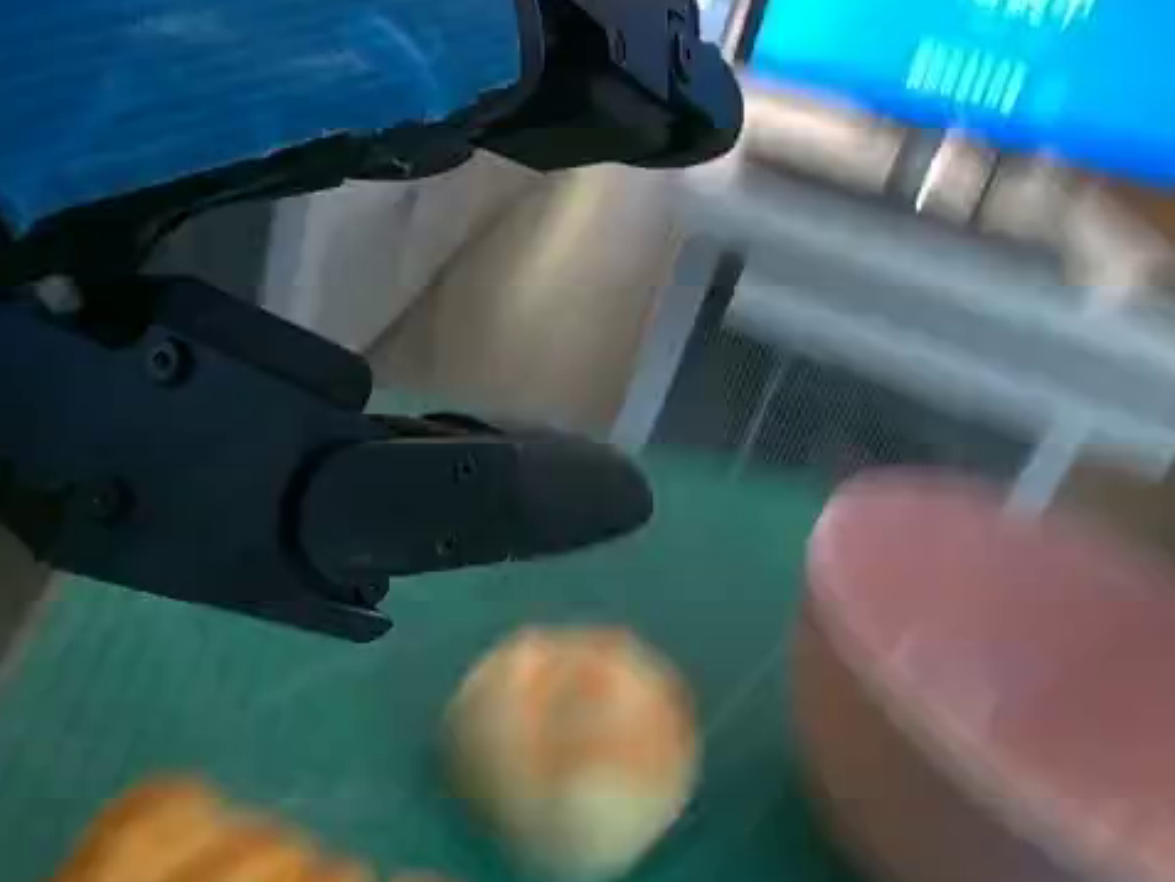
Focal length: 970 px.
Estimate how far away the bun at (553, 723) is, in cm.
29.5
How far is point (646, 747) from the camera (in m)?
0.291
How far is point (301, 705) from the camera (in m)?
0.314
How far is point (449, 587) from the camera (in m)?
0.387
